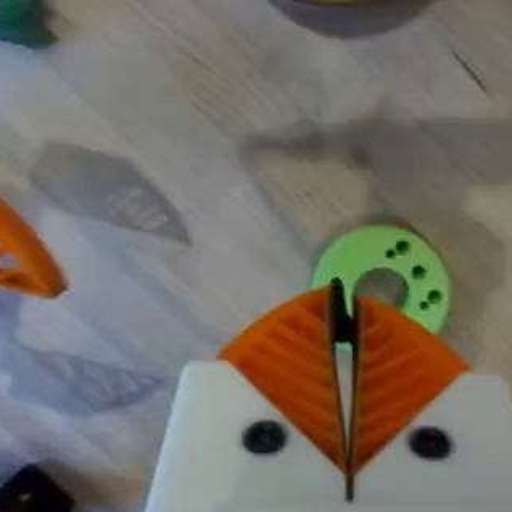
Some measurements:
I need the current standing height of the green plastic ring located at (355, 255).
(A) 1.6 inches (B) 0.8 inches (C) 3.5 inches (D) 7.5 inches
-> (B)
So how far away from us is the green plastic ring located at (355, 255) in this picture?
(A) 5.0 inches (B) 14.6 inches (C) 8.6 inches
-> (B)
